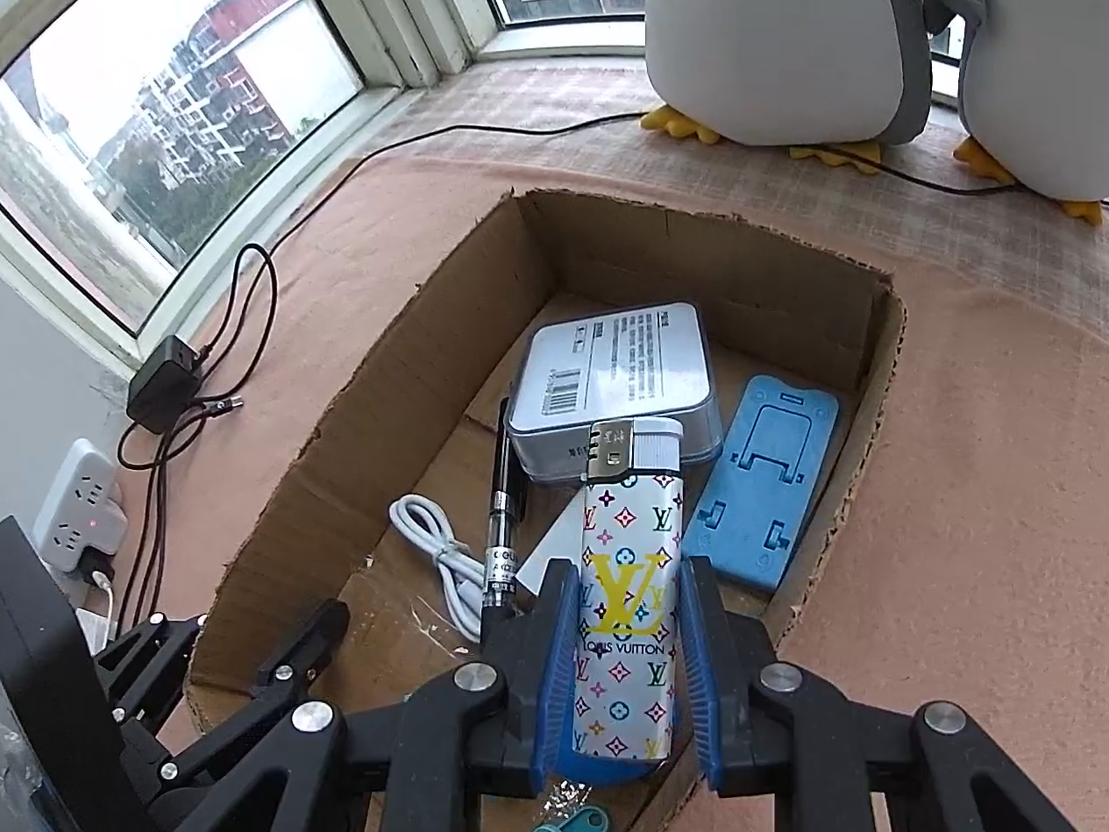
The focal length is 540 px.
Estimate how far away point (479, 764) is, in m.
0.065
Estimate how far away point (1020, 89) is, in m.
0.183
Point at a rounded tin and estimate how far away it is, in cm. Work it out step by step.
Position in the image: (614, 387)
Edge pixels: (508, 410), (713, 378)
Apparent size = √((713 − 508)² + (410 − 378)²) = 207 px
Actual size ≈ 7.0 cm
Depth = focal length × actual size / apparent size = 540 × 7.0 / 207 = 18.3 cm
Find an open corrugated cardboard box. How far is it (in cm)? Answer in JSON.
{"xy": [439, 317], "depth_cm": 21.0}
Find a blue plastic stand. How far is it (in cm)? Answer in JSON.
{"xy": [762, 483], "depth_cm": 18.6}
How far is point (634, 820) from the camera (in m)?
0.147
